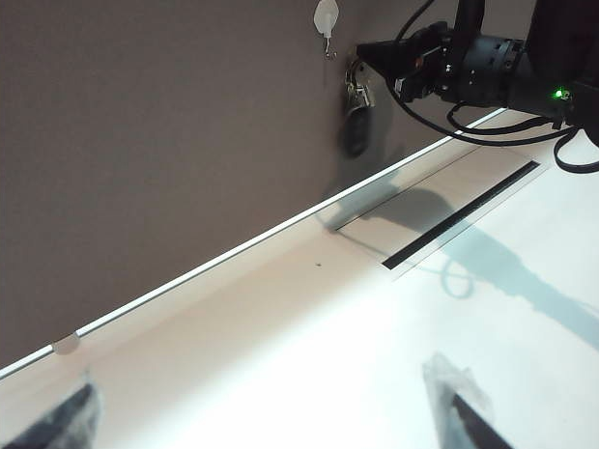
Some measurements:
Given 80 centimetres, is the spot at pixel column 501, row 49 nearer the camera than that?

Yes

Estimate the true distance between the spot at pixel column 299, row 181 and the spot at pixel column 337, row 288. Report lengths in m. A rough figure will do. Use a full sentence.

The spot at pixel column 299, row 181 and the spot at pixel column 337, row 288 sit about 0.13 metres from each other.

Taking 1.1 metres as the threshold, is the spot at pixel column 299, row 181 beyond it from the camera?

No

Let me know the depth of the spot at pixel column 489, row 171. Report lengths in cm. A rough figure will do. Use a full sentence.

Relative to the camera, the spot at pixel column 489, row 171 sits at a depth of 68 centimetres.

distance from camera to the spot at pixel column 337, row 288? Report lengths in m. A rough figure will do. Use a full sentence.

The spot at pixel column 337, row 288 lies at roughly 0.49 metres from the camera.

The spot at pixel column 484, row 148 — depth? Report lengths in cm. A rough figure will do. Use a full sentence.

The depth of the spot at pixel column 484, row 148 is 73 centimetres.

